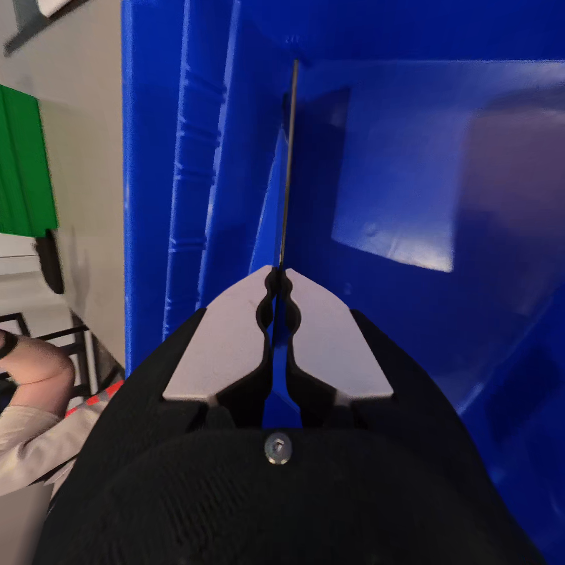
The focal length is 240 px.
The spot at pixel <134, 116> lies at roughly 11.5 centimetres from the camera.
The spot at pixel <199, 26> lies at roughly 11.6 centimetres from the camera.
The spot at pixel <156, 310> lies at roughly 17.2 centimetres from the camera.
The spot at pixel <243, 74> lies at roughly 14.0 centimetres from the camera.
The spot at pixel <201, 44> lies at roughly 12.0 centimetres from the camera.
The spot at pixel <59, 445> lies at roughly 49.7 centimetres from the camera.
